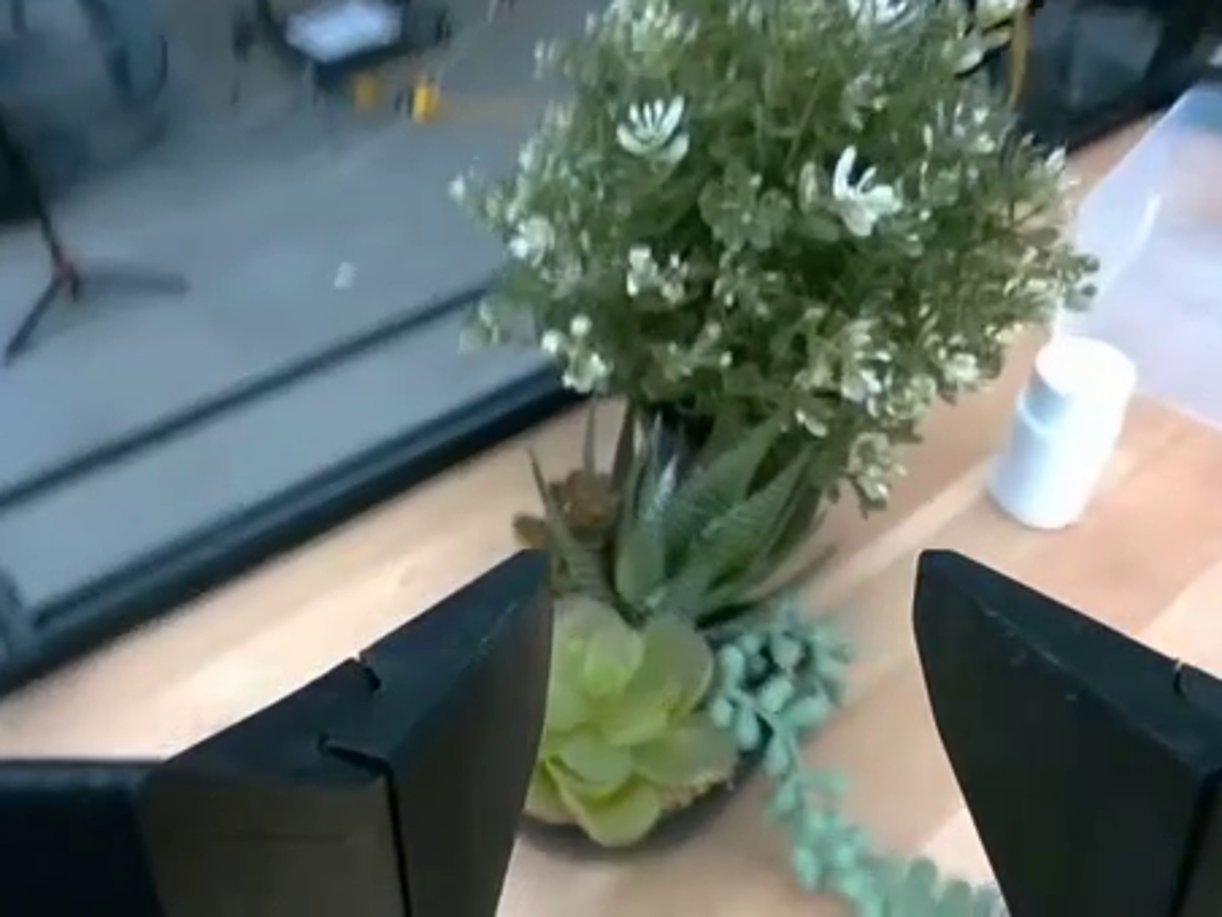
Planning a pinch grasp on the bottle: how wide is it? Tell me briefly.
About 3.9 centimeters across.
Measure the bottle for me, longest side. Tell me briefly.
8.1 centimeters, roughly.
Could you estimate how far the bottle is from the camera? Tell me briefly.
It's about 33.5 centimeters away.
